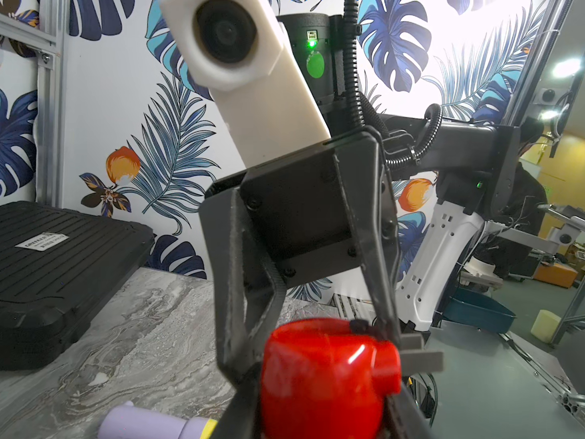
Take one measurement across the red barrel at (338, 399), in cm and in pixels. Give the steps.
Physical size ~ 3.4 cm
Opposite edges: (260, 397), (384, 401)
Size in pixels = sqrt((384 - 260)**2 + (401 - 397)**2) = 124 px
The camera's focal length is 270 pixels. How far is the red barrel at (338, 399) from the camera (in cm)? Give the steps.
Depth = focal length * physical size / size in pixels = 270 * 3.4 / 124 = 7.4 cm
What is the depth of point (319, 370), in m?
0.069
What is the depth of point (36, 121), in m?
0.557
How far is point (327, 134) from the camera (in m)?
0.136
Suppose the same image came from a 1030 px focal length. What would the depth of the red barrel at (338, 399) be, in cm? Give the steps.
Depth = focal length * physical size / size in pixels = 1030 * 3.4 / 124 = 28.2 cm
